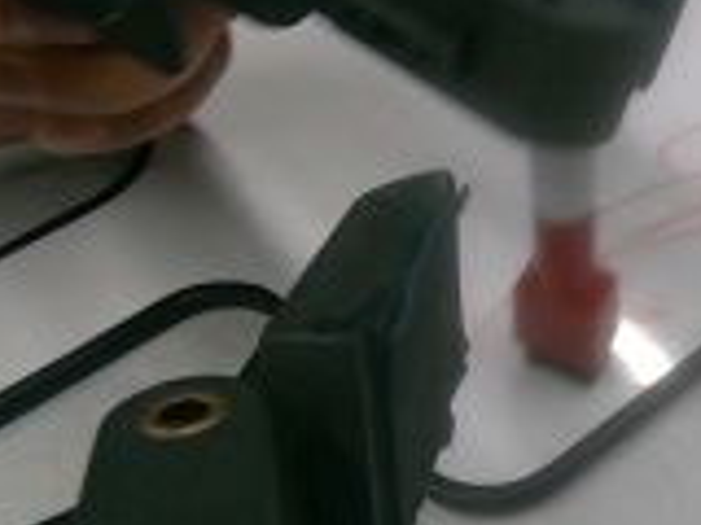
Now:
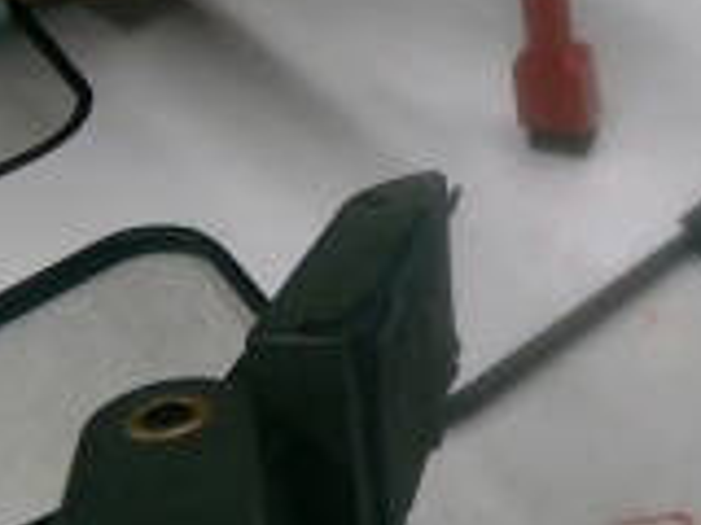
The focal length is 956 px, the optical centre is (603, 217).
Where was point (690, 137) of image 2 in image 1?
out of view
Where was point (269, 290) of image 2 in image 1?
hidden
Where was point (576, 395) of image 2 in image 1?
[667, 471]
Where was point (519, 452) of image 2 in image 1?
out of view
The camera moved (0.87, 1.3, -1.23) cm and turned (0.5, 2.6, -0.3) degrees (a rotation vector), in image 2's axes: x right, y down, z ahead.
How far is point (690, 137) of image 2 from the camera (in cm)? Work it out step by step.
Match in image 1: out of view, so can't triangulate
Depth by eye ≈ 22.8 cm
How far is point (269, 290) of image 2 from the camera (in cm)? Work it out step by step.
Match in image 1: hidden, so can't triangulate
Depth by eye ≈ 19.6 cm
